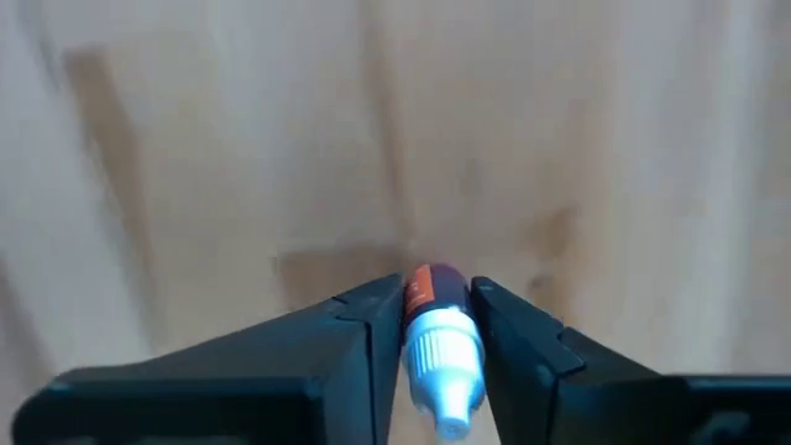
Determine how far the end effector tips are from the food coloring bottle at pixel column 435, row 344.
3.0 cm

